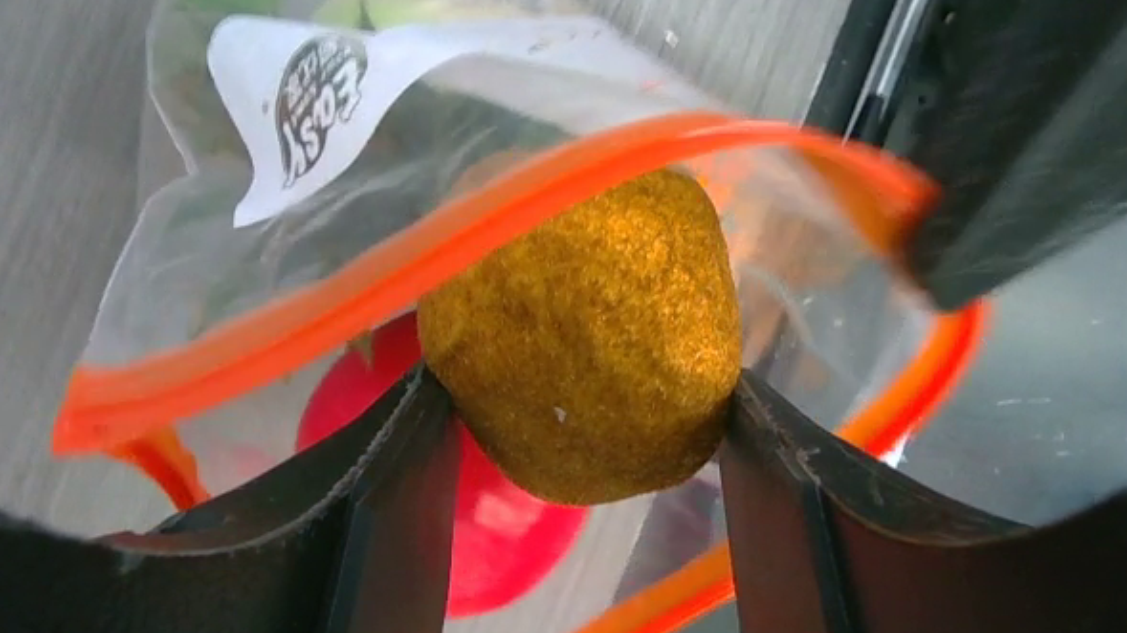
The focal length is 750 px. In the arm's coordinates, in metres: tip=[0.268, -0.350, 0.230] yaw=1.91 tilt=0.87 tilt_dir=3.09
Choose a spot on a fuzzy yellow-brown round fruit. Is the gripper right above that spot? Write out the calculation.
Fuzzy yellow-brown round fruit: pixel (584, 327)
Going straight down, the gripper lands at: (589, 375)
Gap right in the picture ≈ -0.014 m
Gap up in the picture ≈ 0.014 m
Picture right, in the arm's axes = (cos(yaw), sin(yaw)) = (cos(1.91), sin(1.91)) = (-0.333, 0.943)
Picture up, in the arm's axes = (-sin(yaw), cos(yaw)) = (-0.943, -0.333)
Move = gap right × picture right + gap up × picture up = -0.014 × (-0.333, 0.943) + 0.014 × (-0.943, -0.333) = (-0.009, -0.018) m
Goal = tip + move = (0.268, -0.350) + (-0.009, -0.018) = (0.259, -0.368) m
Distance to move = √((-0.009)² + (-0.018)²) = 0.02012 m
Lined up (within 0.02 m)? 0.02012 ≥ 0.02, so no
